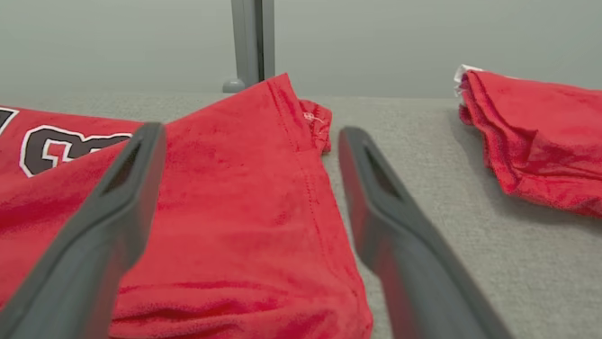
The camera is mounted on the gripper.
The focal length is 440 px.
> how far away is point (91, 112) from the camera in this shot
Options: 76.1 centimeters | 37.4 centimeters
37.4 centimeters
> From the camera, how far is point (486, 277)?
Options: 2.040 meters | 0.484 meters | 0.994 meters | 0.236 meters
0.236 meters
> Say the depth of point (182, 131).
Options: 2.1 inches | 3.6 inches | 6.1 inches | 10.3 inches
10.3 inches
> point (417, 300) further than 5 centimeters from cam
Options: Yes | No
Yes
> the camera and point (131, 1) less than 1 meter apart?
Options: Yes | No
Yes
